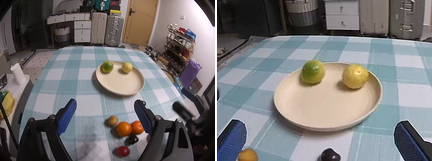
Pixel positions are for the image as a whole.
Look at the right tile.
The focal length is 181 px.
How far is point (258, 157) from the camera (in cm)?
24.9
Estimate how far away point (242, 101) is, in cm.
37.9
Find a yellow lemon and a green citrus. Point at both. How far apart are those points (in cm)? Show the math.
Yellow lemon: at (355, 77), depth ~ 34.9 cm
Green citrus: at (312, 71), depth ~ 38.2 cm
Gap in the image plane ~ 8.5 cm
Depth gap = 38.2 - 34.9 = 3.3 cm
Distance = sqrt(gap in the image plane**2 + depth gap**2) = sqrt(8.5**2 + 3.3**2) = 9.1 cm
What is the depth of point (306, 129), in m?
0.295
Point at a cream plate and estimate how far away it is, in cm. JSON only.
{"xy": [327, 108], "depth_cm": 33.4}
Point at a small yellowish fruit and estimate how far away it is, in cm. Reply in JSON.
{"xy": [248, 156], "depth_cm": 22.3}
